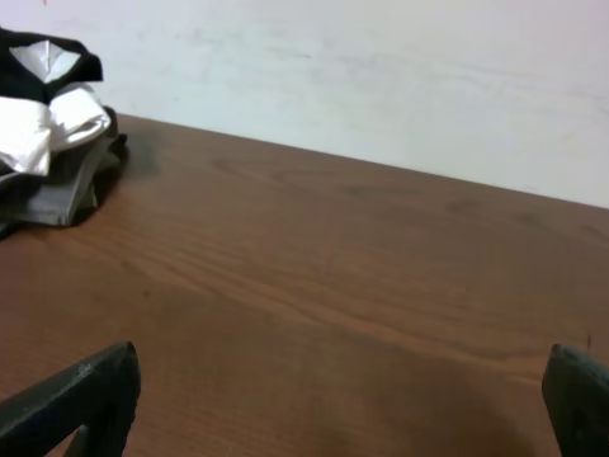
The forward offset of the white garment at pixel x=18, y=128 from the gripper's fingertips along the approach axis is 0.310 metres.
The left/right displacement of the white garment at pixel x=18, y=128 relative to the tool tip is 0.302 metres left.
